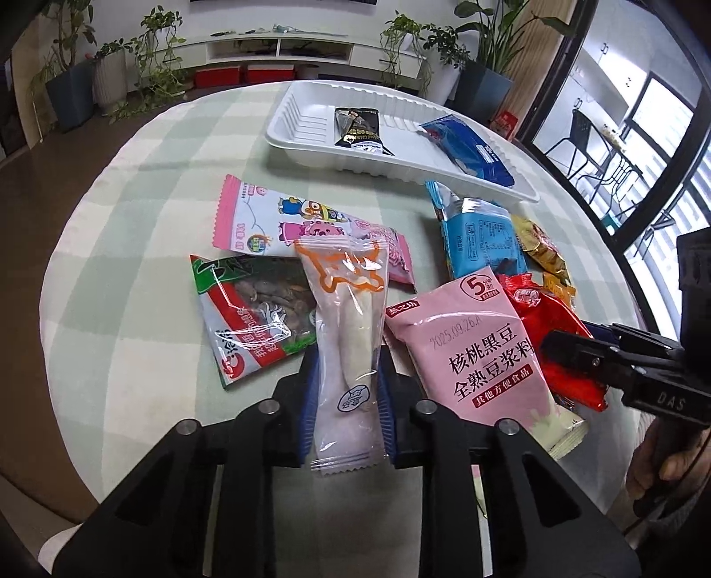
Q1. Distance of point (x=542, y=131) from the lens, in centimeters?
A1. Looks like 181.3 centimeters.

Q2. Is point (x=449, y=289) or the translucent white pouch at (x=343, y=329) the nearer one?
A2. I'd say the translucent white pouch at (x=343, y=329).

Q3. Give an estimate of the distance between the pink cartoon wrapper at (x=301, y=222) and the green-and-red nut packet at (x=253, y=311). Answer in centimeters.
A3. Just about 5.0 centimeters.

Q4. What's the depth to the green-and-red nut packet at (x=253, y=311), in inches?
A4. 4.7 inches, roughly.

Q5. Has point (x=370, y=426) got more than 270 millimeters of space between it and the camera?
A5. No

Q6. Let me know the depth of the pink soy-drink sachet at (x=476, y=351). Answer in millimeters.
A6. 121 millimeters, roughly.

